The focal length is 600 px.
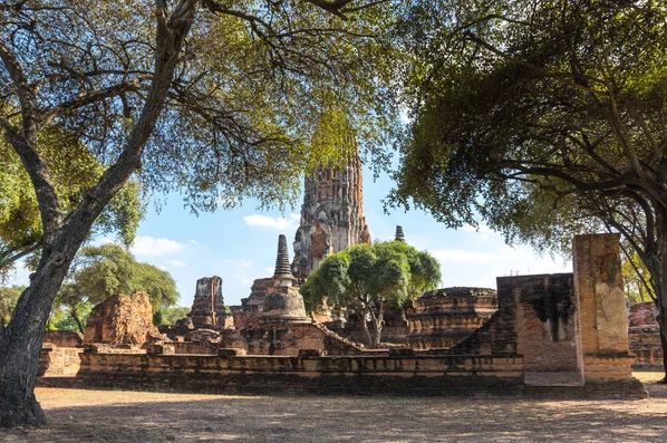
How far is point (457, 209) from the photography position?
12.2m

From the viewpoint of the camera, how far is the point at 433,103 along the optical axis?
10225 millimetres

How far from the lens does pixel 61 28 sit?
10.4 m

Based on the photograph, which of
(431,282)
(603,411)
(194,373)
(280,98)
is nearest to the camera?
(603,411)

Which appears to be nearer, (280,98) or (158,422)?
(158,422)

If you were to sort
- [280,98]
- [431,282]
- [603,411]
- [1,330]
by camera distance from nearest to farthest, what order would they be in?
1. [1,330]
2. [603,411]
3. [280,98]
4. [431,282]

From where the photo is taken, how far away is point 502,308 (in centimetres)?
1487

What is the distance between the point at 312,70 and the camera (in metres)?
10.4

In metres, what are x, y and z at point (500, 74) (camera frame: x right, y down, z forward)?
(2.76, -2.43, 9.89)

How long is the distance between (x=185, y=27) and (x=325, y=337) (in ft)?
50.1

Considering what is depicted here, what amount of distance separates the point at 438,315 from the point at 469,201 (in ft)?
37.3

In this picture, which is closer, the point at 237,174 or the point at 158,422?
the point at 158,422

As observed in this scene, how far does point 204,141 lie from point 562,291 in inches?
392

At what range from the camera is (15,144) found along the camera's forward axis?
7757 mm

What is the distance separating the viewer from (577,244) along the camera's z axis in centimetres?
1181

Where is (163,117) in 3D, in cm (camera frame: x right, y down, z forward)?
(-333, -203, 1173)

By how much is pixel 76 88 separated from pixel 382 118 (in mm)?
5602

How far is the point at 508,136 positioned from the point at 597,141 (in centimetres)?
181

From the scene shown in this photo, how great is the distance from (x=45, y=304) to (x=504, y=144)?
26.8 feet

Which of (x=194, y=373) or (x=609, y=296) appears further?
(x=194, y=373)

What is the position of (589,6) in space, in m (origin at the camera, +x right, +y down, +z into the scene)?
(3.69, -3.11, 8.63)

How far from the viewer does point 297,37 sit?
987cm

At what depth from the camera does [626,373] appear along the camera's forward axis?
11.0 metres
